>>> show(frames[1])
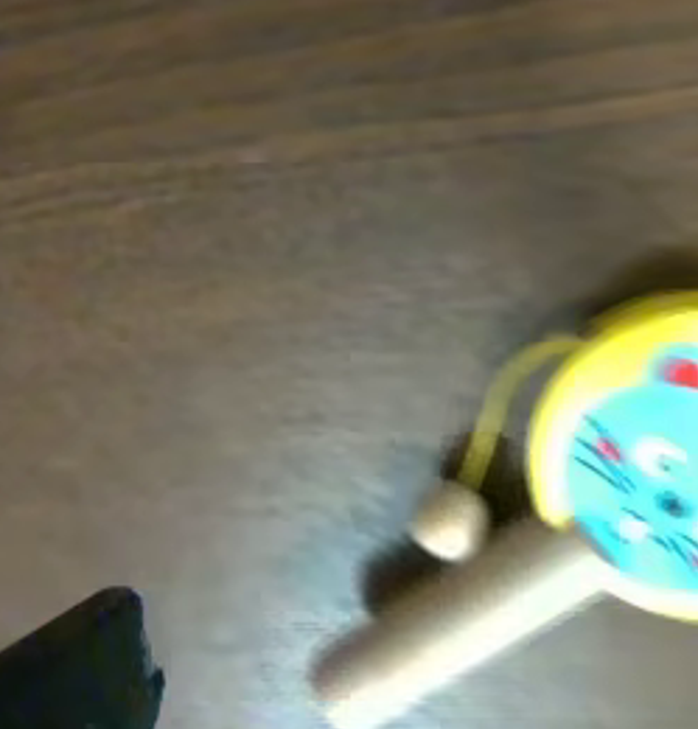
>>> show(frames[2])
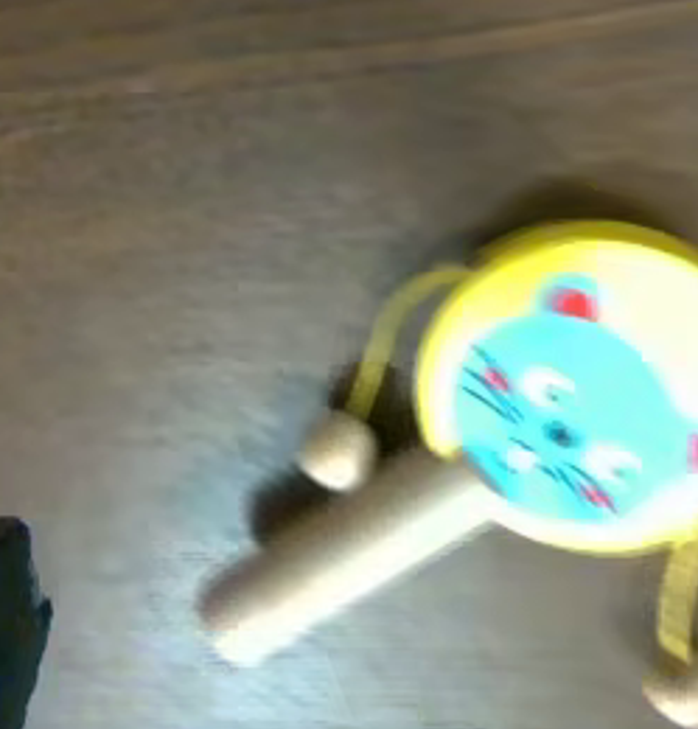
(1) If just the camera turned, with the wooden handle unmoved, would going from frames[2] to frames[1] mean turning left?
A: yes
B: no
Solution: A
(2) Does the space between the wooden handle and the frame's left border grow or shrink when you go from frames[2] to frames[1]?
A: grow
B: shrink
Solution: A
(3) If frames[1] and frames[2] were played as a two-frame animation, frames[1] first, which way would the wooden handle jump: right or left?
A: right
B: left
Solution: B
